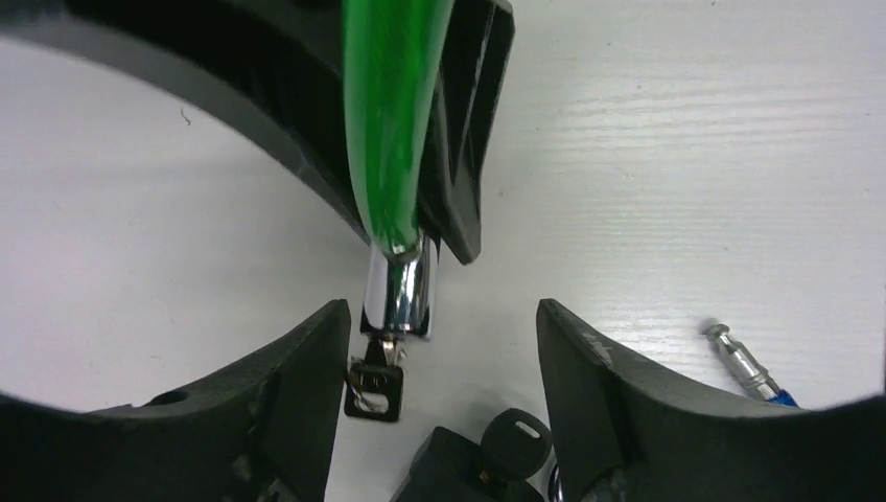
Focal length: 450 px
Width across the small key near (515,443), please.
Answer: My estimate is 2.6 cm.
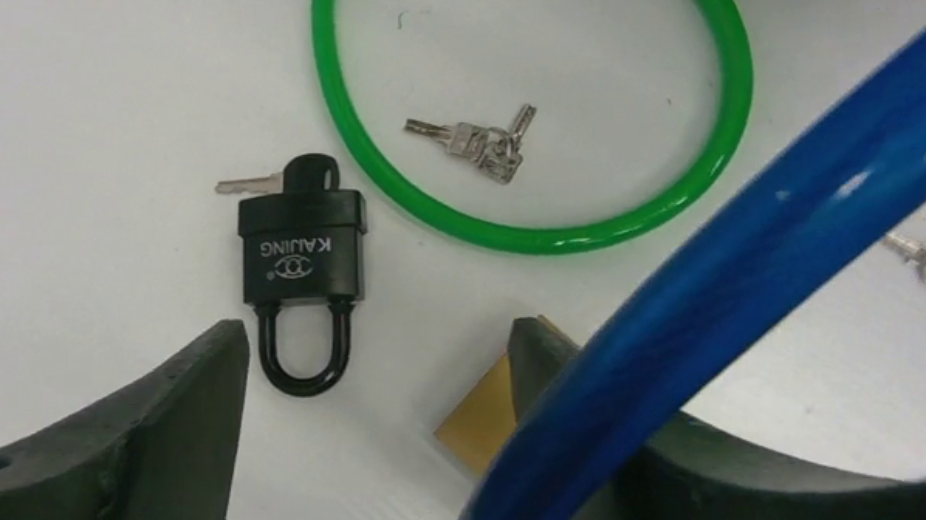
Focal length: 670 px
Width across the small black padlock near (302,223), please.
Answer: My estimate is 5.2 cm.
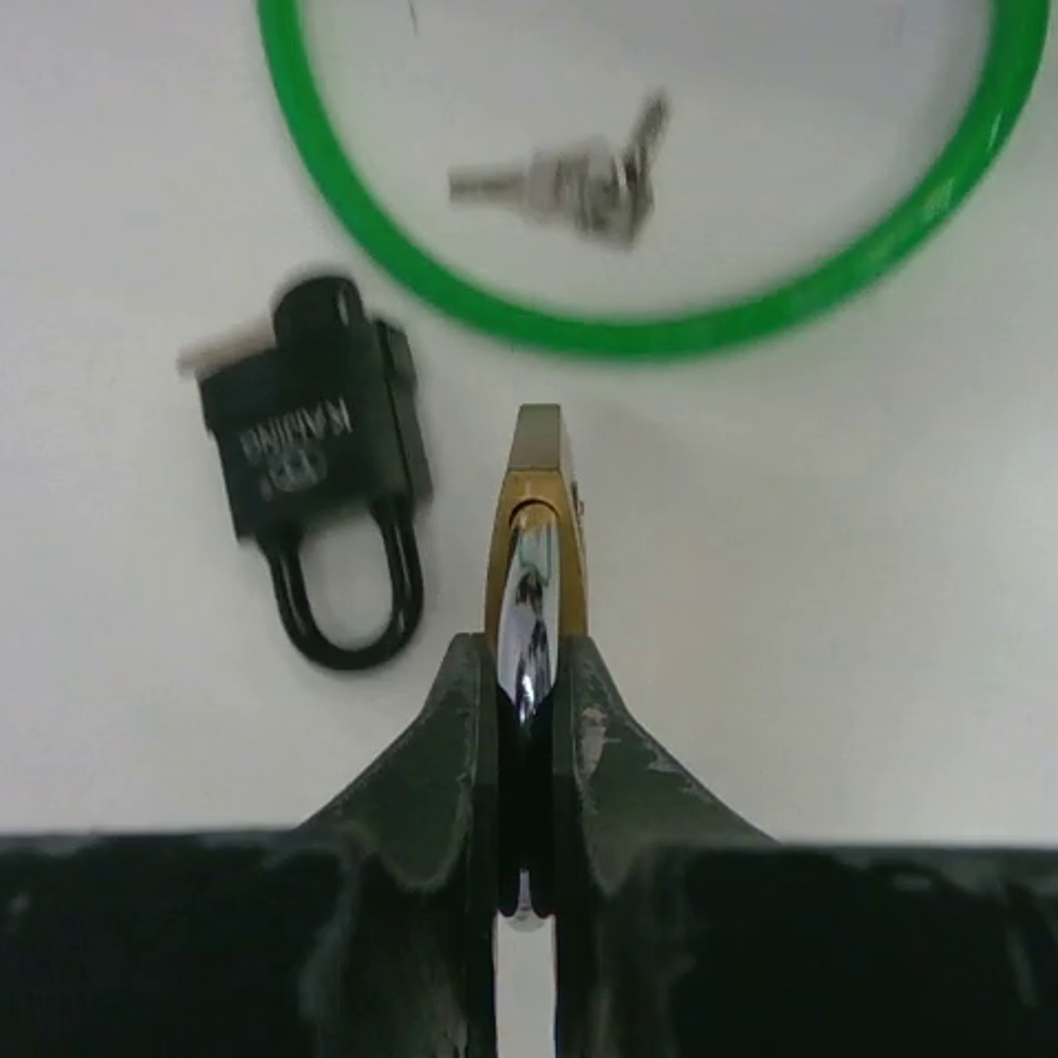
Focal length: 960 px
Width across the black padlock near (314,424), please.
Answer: My estimate is 5.3 cm.
